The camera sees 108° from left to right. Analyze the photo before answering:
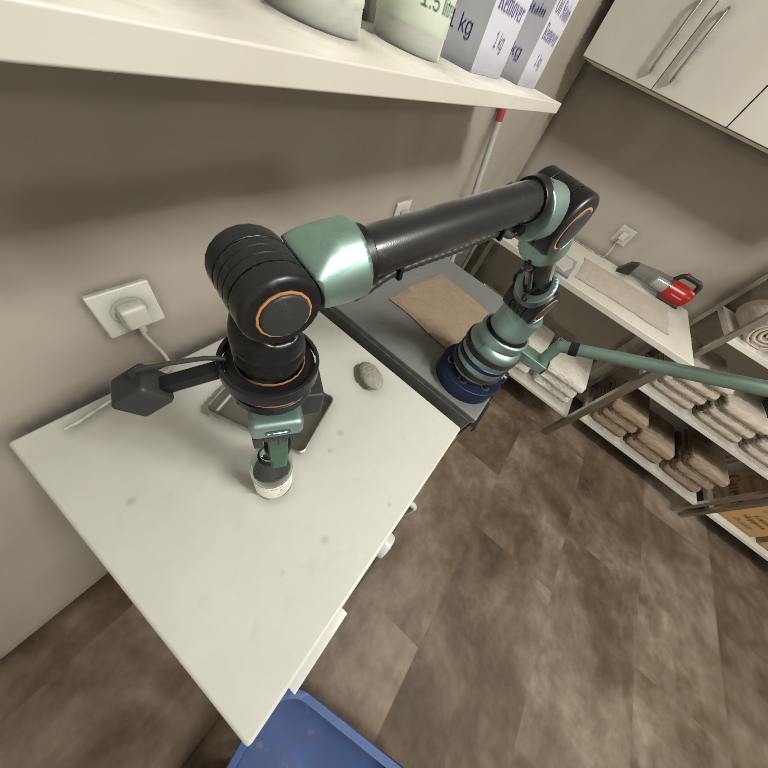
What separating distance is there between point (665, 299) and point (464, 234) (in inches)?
79.51

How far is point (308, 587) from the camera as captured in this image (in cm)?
43.0

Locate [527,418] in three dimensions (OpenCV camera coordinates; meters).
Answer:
(1.016, 0.244, 1.949)

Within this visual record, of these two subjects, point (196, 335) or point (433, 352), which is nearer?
point (196, 335)

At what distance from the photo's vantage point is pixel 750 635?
1527mm

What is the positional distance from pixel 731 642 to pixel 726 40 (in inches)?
105.77

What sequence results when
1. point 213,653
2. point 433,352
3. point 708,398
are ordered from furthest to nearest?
point 708,398 > point 433,352 > point 213,653

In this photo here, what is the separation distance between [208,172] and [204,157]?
0.02 metres

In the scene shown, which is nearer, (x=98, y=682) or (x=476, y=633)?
(x=98, y=682)

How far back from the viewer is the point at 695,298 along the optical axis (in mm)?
1527

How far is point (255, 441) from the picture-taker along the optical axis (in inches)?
8.60

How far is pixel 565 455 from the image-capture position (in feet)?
6.11

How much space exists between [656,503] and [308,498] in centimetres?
247.3

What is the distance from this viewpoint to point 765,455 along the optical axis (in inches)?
56.69

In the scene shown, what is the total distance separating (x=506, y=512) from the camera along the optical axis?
1515 millimetres

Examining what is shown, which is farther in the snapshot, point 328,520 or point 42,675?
point 42,675

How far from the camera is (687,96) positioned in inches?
39.93

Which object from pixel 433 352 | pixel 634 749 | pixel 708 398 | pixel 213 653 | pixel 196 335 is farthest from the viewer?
pixel 708 398

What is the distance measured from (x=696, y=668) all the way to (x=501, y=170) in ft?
8.70

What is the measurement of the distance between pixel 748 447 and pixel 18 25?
252.7cm

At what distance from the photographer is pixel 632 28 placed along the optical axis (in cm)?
100.4

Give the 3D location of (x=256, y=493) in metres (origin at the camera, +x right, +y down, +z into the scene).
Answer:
(-0.222, 0.191, 0.479)

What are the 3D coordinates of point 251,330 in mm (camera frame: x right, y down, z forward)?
(-66, -27, 138)
